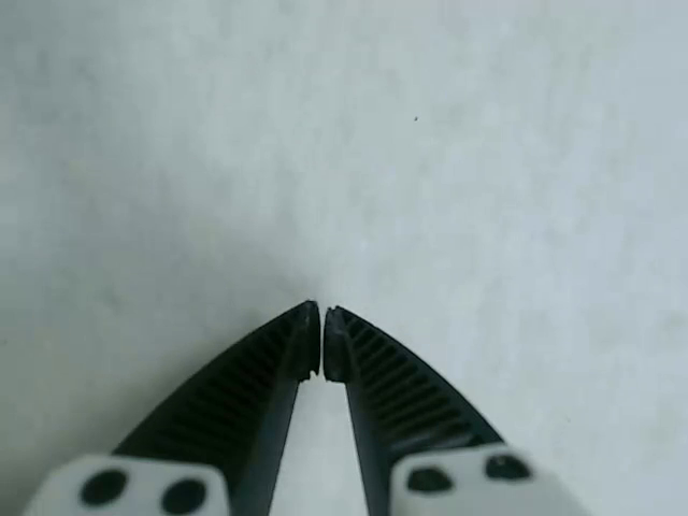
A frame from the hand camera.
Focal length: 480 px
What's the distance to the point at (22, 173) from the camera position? approx. 133 mm
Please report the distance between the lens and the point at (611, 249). approx. 154 mm
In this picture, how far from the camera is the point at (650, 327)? approx. 154 mm
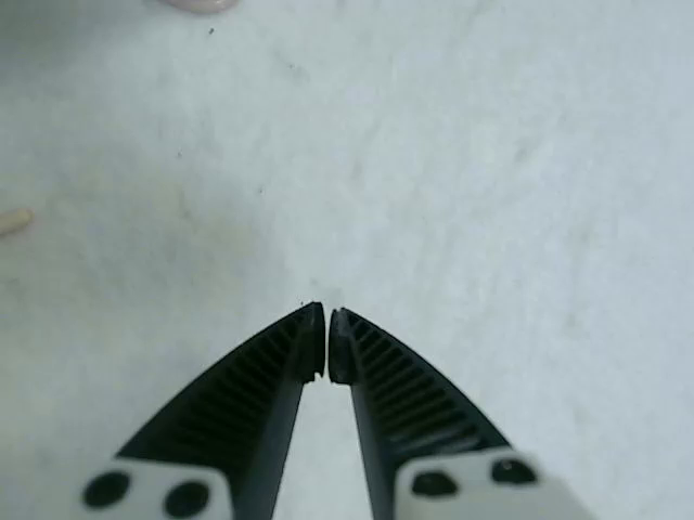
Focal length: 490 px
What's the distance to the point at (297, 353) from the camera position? approx. 117 mm
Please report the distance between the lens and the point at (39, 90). approx. 167 mm
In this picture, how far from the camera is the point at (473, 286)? approx. 189 mm
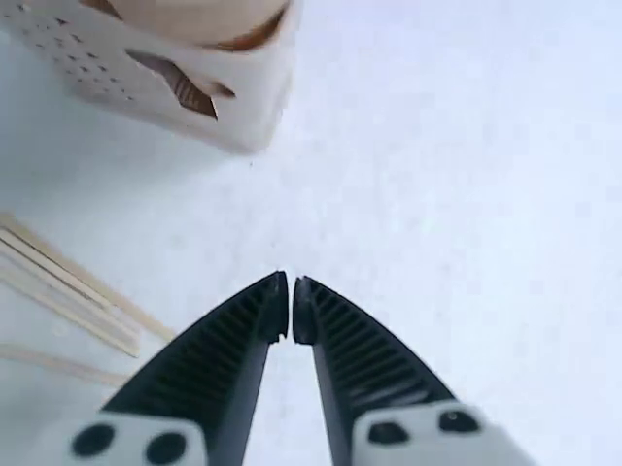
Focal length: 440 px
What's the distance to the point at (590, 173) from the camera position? approx. 329 mm
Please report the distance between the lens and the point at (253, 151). approx. 303 mm
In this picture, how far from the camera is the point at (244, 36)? approx. 158 mm
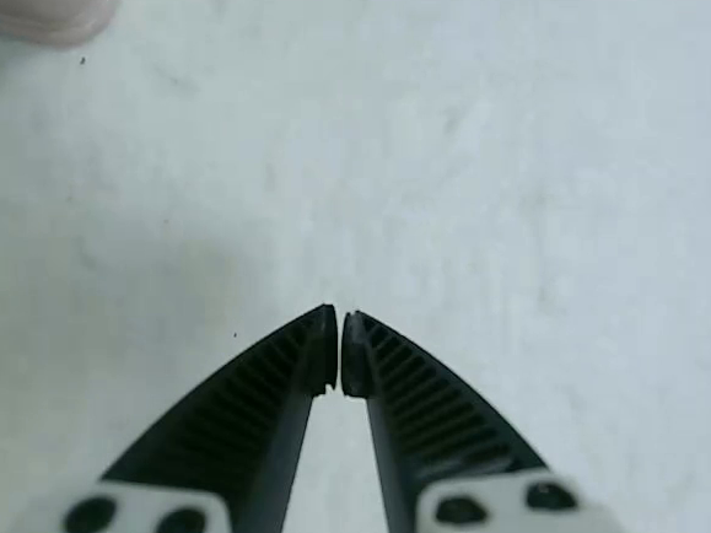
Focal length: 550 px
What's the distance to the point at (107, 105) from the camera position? approx. 186 mm
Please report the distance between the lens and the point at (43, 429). approx. 172 mm
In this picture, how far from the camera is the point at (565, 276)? approx. 196 mm
